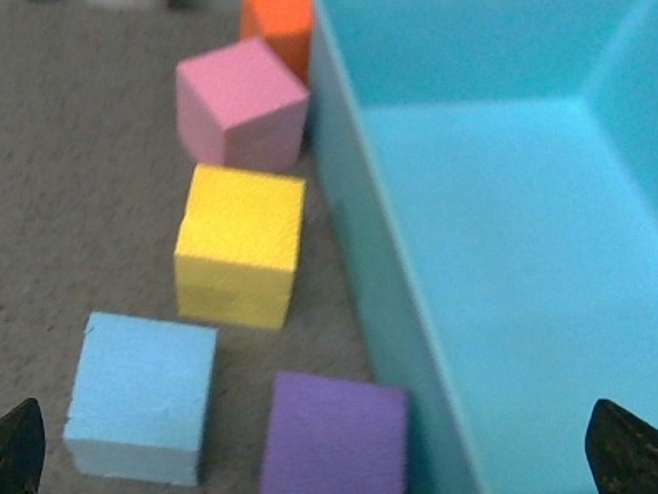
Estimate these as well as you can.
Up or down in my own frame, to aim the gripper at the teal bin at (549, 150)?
down
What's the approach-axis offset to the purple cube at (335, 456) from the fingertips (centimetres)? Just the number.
12.2
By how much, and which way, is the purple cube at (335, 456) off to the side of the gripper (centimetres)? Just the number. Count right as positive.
2.7
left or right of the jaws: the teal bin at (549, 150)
right
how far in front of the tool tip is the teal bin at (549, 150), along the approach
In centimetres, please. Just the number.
36.9
